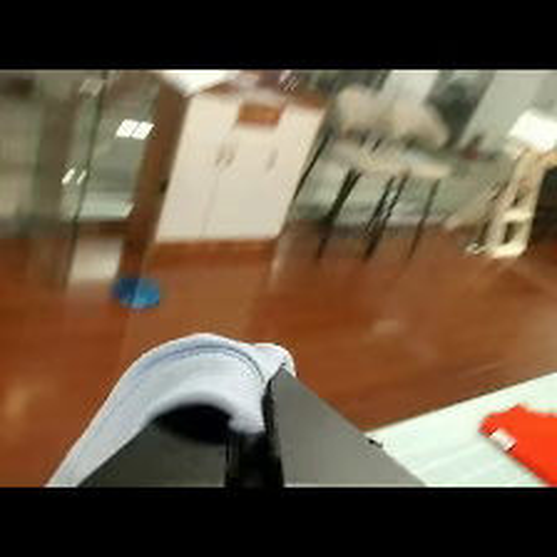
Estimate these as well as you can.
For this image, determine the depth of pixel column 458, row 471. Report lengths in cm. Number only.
119

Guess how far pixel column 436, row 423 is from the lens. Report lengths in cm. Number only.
132

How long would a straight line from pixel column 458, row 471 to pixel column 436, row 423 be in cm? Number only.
14

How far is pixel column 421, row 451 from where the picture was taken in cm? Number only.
122

